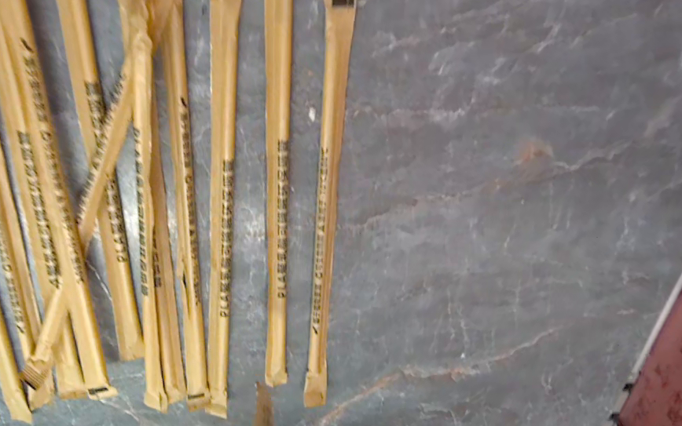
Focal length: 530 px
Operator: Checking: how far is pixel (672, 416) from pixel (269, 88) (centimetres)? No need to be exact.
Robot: approximately 44 centimetres
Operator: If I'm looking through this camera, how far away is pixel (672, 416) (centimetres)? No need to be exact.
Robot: approximately 49 centimetres
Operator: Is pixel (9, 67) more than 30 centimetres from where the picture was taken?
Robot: no
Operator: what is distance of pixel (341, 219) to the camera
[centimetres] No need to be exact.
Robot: approximately 30 centimetres
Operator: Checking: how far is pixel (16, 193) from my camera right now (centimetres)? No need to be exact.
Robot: approximately 24 centimetres
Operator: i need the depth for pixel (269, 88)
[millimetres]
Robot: approximately 252 millimetres
